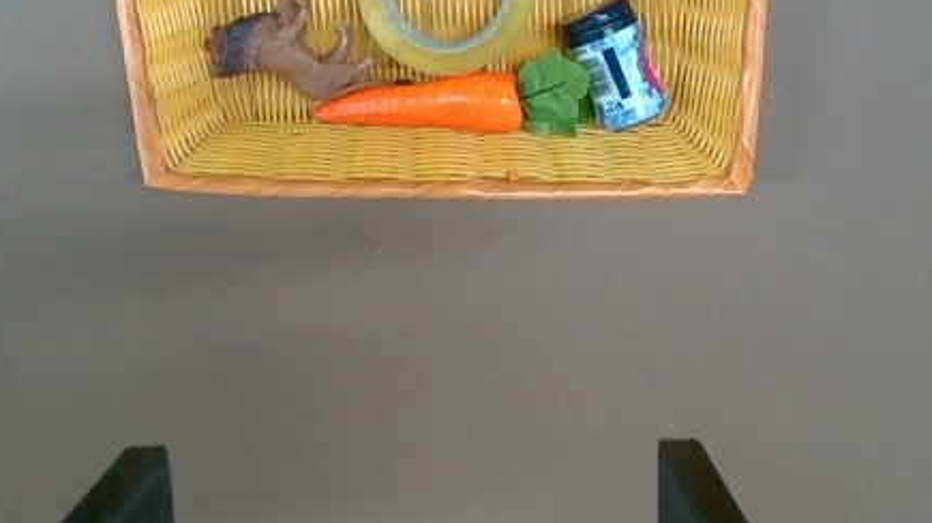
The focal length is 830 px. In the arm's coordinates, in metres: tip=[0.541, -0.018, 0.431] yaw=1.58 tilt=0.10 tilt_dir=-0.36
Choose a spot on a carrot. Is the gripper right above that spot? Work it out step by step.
Carrot: pixel (478, 101)
Going straight down, the gripper lands at: (471, 117)
Error right in the picture ≈ 0.004 m
Error up in the picture ≈ 0.011 m
Picture right, in the arm's axes = (cos(yaw), sin(yaw)) = (cos(1.58), sin(1.58)) = (-0.009, 1.000)
Picture up, in the arm's axes = (-sin(yaw), cos(yaw)) = (-1.000, -0.009)
Move = error right * picture right + error up * picture up = 0.004 * (-0.009, 1.000) + 0.011 * (-1.000, -0.009) = (-0.011, 0.004) m
New position = tip + move = (0.541, -0.018) + (-0.011, 0.004) = (0.530, -0.014) m
Length of the move = sqrt((-0.011)^2 + 0.004^2) = 0.012 m
Lined up (within 0.02 m)? 0.012 < 0.02, so yes
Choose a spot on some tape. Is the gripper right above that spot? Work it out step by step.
Tape: pixel (431, 54)
Going straight down, the gripper lands at: (471, 117)
Error right in the picture ≈ -0.026 m
Error up in the picture ≈ 0.043 m
Picture right, in the arm's axes = (cos(yaw), sin(yaw)) = (cos(1.58), sin(1.58)) = (-0.009, 1.000)
Picture up, in the arm's axes = (-sin(yaw), cos(yaw)) = (-1.000, -0.009)
Move = error right * picture right + error up * picture up = -0.026 * (-0.009, 1.000) + 0.043 * (-1.000, -0.009) = (-0.043, -0.026) m
New position = tip + move = (0.541, -0.018) + (-0.043, -0.026) = (0.498, -0.044) m
Length of the move = sqrt((-0.043)^2 + (-0.026)^2) = 0.050 m
Lined up (within 0.02 m)? 0.050 >= 0.02, so no
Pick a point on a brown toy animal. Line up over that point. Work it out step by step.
Brown toy animal: pixel (264, 41)
Going straight down, the gripper lands at: (471, 117)
Error right in the picture ≈ -0.137 m
Error up in the picture ≈ 0.052 m
Picture right, in the arm's axes = (cos(yaw), sin(yaw)) = (cos(1.58), sin(1.58)) = (-0.009, 1.000)
Picture up, in the arm's axes = (-sin(yaw), cos(yaw)) = (-1.000, -0.009)
Move = error right * picture right + error up * picture up = -0.137 * (-0.009, 1.000) + 0.052 * (-1.000, -0.009) = (-0.051, -0.137) m
New position = tip + move = (0.541, -0.018) + (-0.051, -0.137) = (0.490, -0.155) m
Length of the move = sqrt((-0.051)^2 + (-0.137)^2) = 0.146 m
Lined up before the move (within 0.02 m)? 0.146 >= 0.02, so no
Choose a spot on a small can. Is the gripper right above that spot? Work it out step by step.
Small can: pixel (607, 43)
Going straight down, the gripper lands at: (471, 117)
Error right in the picture ≈ 0.086 m
Error up in the picture ≈ 0.049 m
Picture right, in the arm's axes = (cos(yaw), sin(yaw)) = (cos(1.58), sin(1.58)) = (-0.009, 1.000)
Picture up, in the arm's axes = (-sin(yaw), cos(yaw)) = (-1.000, -0.009)
Move = error right * picture right + error up * picture up = 0.086 * (-0.009, 1.000) + 0.049 * (-1.000, -0.009) = (-0.050, 0.086) m
New position = tip + move = (0.541, -0.018) + (-0.050, 0.086) = (0.491, 0.068) m
Length of the move = sqrt((-0.050)^2 + 0.086^2) = 0.099 m
Lined up (within 0.02 m)? 0.099 >= 0.02, so no
